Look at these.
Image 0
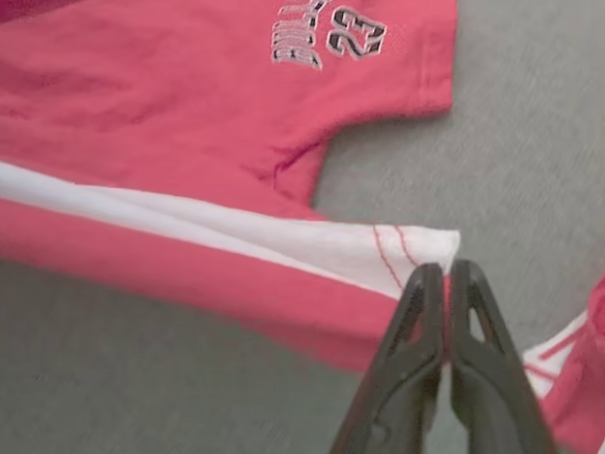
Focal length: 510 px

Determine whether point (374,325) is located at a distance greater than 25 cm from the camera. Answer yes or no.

No

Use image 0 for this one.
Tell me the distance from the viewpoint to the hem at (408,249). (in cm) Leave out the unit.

12.4

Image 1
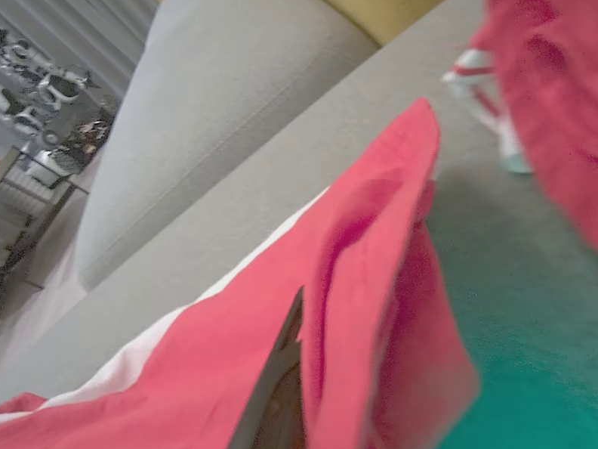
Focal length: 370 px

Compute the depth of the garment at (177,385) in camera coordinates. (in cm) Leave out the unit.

14.8

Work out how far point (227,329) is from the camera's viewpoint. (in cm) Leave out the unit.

14.4

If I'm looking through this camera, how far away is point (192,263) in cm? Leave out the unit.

25.2

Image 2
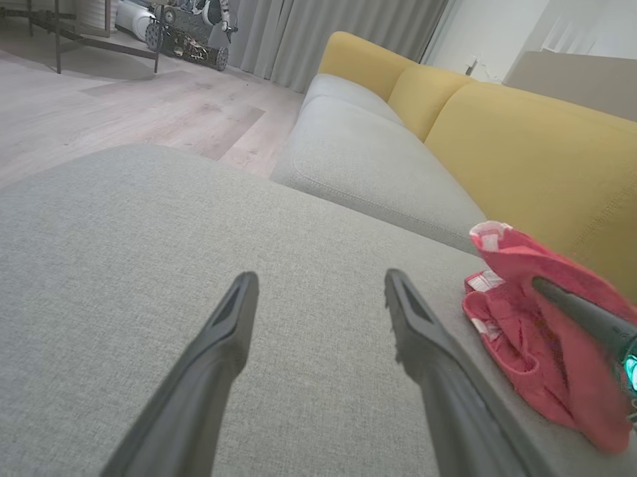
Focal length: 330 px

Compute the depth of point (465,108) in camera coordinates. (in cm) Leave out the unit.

131.6

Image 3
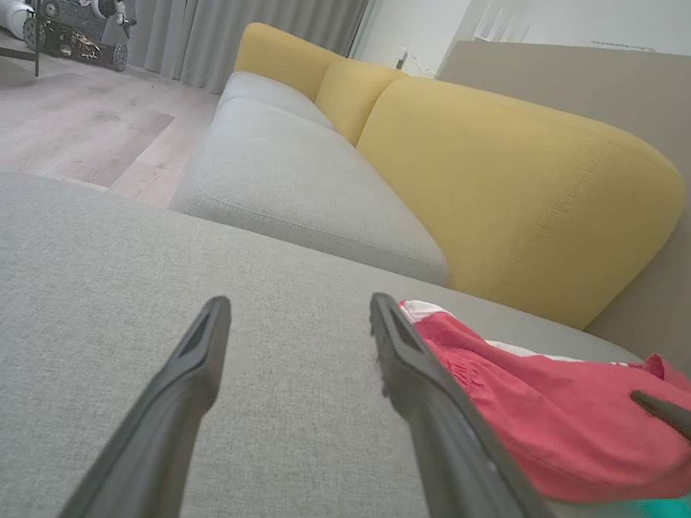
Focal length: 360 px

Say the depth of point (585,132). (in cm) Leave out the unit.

68.8

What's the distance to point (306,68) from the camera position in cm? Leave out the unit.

259.7

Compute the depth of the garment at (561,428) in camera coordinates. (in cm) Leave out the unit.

27.4

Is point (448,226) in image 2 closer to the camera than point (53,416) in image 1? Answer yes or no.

No

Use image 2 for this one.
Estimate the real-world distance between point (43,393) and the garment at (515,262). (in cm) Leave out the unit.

34.8

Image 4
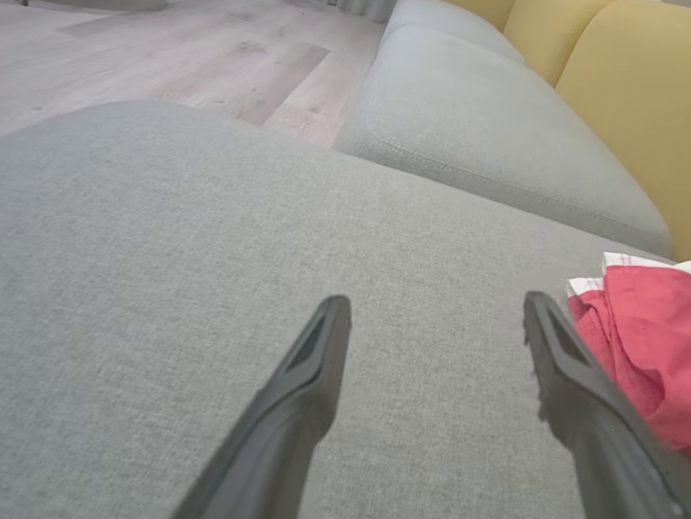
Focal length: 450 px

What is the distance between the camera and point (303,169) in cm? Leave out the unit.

40.0

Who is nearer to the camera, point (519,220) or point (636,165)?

point (519,220)

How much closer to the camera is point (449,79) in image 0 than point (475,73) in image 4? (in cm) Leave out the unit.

71.7

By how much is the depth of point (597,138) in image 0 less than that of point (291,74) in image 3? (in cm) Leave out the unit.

235.5

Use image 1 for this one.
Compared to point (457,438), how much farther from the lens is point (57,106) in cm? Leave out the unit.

292.0

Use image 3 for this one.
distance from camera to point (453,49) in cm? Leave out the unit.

175.7

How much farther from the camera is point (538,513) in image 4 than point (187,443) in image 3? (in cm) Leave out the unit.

12.0

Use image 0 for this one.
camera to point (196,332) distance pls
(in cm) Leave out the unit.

24.0

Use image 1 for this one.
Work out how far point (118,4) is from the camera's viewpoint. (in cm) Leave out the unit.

315.4

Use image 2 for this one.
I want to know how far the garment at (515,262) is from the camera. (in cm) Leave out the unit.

28.3

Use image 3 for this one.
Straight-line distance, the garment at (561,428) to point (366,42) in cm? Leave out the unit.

327.9

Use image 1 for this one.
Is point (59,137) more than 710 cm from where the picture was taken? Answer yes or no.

No

